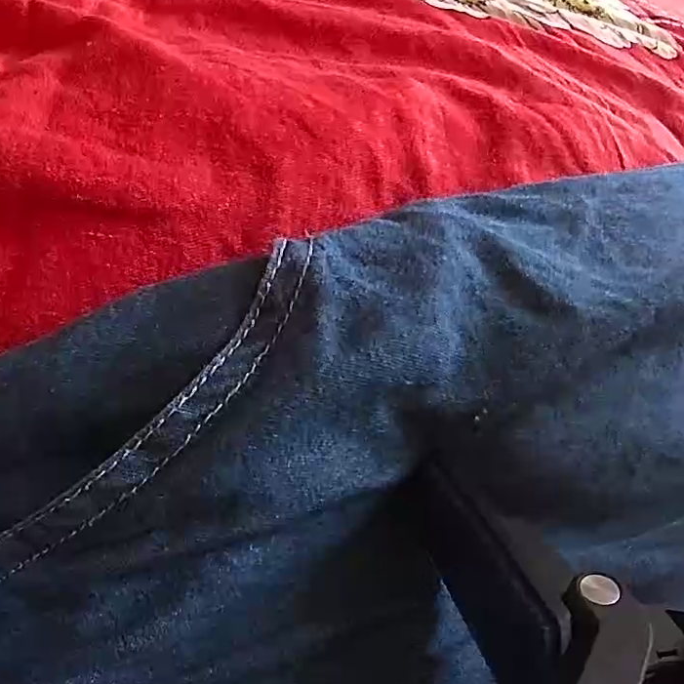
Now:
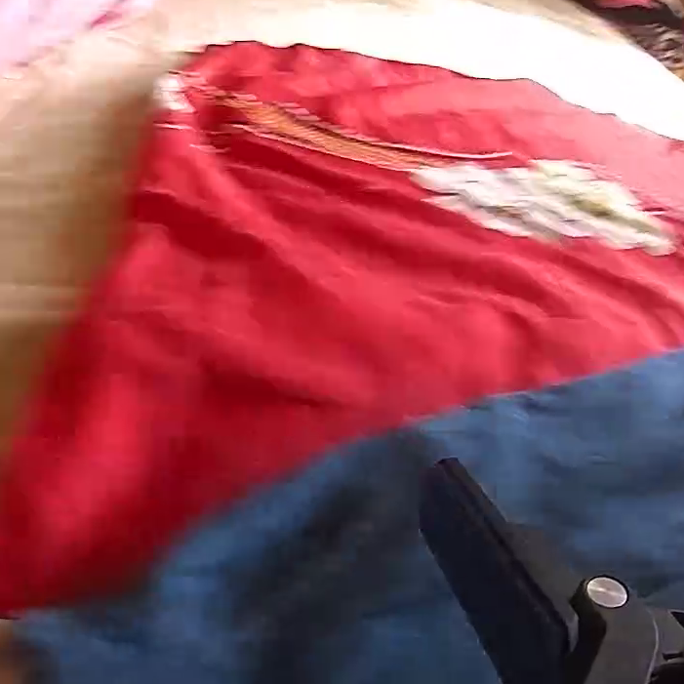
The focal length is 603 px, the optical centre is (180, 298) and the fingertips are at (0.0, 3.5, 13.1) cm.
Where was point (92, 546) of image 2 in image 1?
out of view
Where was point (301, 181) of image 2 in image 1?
out of view
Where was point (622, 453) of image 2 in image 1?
[638, 283]
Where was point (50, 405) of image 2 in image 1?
out of view
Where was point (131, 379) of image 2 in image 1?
out of view
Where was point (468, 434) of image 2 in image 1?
[392, 255]
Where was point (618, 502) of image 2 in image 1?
[636, 354]
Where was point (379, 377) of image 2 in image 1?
[249, 176]
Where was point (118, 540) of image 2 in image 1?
out of view
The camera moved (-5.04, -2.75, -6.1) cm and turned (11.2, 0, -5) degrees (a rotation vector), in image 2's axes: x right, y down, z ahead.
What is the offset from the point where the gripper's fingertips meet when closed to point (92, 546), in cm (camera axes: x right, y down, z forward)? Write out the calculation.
Same point in image 1: out of view, so can't triangulate
Depth by eye ≈ 15.4 cm
Right of the camera ≈ -2.4 cm
Down from the camera ≈ 6.8 cm
Offset = (right, down, depth) − fingertips = (-2.4, 6.8, 15.4) − (0.0, 3.5, 13.1) = (-2.4, 3.3, 2.3) cm
Between the fingers? no
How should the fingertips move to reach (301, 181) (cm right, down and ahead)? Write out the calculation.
Same point in image 1: out of view, so can't triangulate
Depth by eye ≈ 31.9 cm
Right of the camera ≈ 6.6 cm
Down from the camera ≈ -6.4 cm
Offset = (right, down, depth) − fingertips = (6.6, -6.4, 31.9) − (0.0, 3.5, 13.1) = (6.6, -9.9, 18.8) cm
Between the fingers? no
